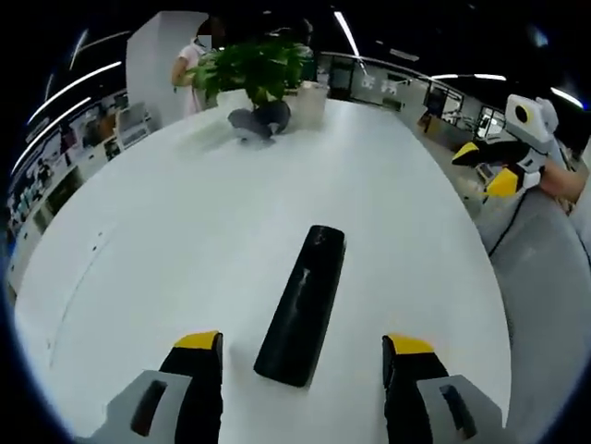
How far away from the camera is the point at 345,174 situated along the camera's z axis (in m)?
0.317

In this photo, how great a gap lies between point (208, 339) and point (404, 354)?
0.103 m

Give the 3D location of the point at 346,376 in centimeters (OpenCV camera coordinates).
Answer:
(3.1, 10.3, 11.8)

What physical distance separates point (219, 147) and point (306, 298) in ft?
1.335

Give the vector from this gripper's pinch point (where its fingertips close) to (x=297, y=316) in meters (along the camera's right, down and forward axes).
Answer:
(-0.004, 0.008, 0.014)

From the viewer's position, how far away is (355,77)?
14.304ft

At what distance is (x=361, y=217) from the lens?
9.48 inches

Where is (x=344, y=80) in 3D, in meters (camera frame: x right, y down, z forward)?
(1.190, -4.870, 4.466)

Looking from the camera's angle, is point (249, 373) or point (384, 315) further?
point (384, 315)

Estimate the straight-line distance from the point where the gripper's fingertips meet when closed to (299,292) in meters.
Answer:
0.029

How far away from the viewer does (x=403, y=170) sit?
359mm

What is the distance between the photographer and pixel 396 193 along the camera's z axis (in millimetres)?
291

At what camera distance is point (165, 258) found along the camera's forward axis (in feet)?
0.582

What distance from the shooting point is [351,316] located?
0.154 metres

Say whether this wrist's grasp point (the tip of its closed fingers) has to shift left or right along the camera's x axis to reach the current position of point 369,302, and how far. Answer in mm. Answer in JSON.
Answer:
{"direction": "right", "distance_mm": 60}

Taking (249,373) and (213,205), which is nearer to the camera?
(249,373)

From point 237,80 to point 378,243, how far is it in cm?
48.0

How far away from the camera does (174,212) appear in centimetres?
22.9

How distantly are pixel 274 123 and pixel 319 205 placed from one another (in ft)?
1.085

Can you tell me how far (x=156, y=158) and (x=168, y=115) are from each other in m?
2.228

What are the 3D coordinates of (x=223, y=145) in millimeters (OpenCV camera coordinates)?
(-197, -221, 395)

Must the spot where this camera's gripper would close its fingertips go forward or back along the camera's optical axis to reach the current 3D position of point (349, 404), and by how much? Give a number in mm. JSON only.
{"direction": "back", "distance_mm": 22}

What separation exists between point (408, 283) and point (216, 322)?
0.609ft

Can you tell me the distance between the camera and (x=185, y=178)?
11.55 inches

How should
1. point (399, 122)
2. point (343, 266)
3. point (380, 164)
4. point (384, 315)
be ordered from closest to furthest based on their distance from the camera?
point (384, 315) → point (343, 266) → point (380, 164) → point (399, 122)

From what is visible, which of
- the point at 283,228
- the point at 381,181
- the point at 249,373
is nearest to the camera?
the point at 249,373
